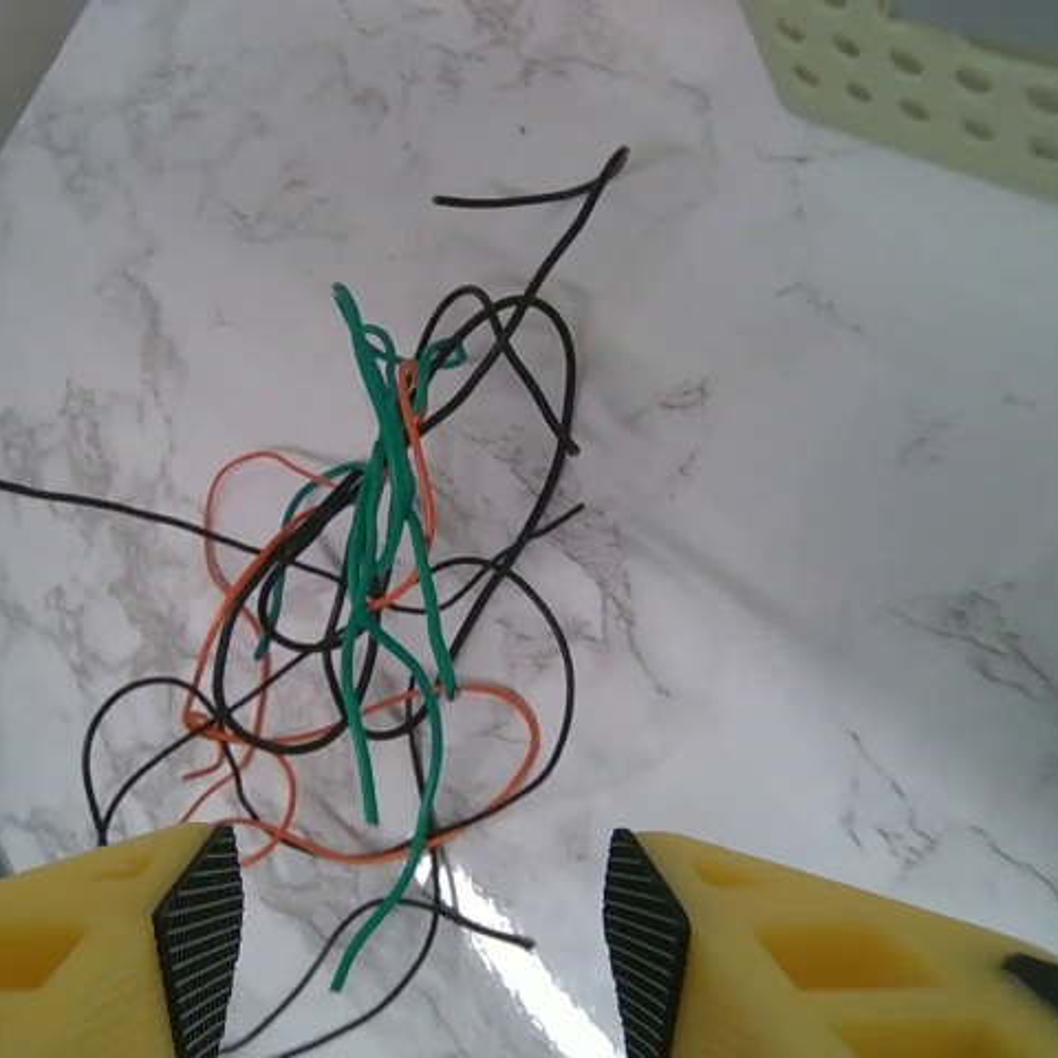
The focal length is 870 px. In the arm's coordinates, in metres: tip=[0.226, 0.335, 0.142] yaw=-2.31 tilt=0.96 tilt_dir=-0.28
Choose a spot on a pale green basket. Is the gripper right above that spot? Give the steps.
Pale green basket: pixel (1032, 126)
Where the gripper would land: (731, 868)
Error right in the picture ~ 0.085 m
Error up in the picture ~ 0.138 m
Picture right, in the arm's axes = (cos(yaw), sin(yaw)) = (cos(-2.31), sin(-2.31)) = (-0.674, -0.739)
Picture up, in the arm's axes = (-sin(yaw), cos(yaw)) = (0.739, -0.674)
Move = error right * picture right + error up * picture up = 0.085 * (-0.674, -0.739) + 0.138 * (0.739, -0.674) = (0.045, -0.156) m
Target = tip + move = (0.226, 0.335) + (0.045, -0.156) = (0.271, 0.179) m
Distance to move = sqrt(0.045**2 + (-0.156)**2) = 0.162 m
Lined up (within 0.02 m)? 0.162 >= 0.02, so no
